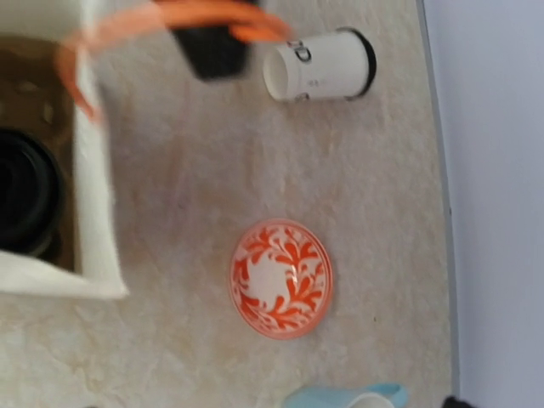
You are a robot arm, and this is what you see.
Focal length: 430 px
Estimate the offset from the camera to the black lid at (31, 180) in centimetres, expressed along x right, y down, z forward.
(-15.4, -1.5, 26.1)
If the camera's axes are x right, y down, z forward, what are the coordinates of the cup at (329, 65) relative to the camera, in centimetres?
(7.0, -15.7, 47.7)
